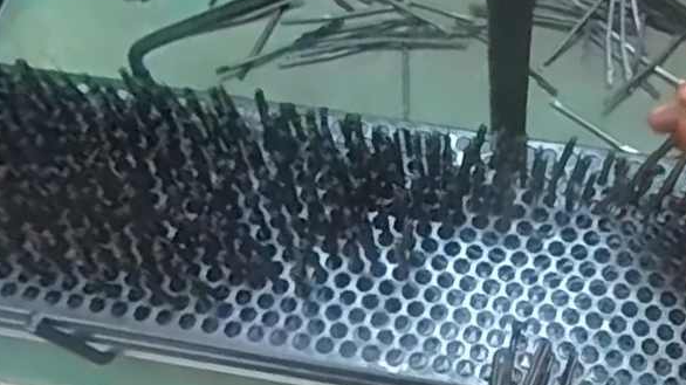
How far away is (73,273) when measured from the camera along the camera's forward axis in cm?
38.3

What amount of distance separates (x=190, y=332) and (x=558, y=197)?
19.9 cm

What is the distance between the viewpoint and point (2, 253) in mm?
390

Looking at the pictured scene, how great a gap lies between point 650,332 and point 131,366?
0.309 meters

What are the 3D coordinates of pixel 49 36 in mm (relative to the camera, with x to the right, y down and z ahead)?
(-205, -110, 576)

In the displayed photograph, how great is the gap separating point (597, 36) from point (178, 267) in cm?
32.7

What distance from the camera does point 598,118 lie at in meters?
0.464

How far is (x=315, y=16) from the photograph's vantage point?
549 millimetres

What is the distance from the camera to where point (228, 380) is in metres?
0.437

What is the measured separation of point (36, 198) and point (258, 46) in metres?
0.214

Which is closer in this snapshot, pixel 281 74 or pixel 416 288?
pixel 416 288

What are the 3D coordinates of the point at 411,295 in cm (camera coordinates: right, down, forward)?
(3.6, 5.3, 34.4)

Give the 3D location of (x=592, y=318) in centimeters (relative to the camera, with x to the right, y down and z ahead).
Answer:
(12.3, 6.2, 31.7)

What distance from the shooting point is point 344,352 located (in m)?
0.338

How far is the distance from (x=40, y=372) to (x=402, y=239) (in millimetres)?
259

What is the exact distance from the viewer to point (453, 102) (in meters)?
0.494

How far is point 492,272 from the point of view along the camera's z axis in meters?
0.341

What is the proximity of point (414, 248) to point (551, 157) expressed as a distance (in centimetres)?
8.8

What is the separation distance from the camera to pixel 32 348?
1.562ft
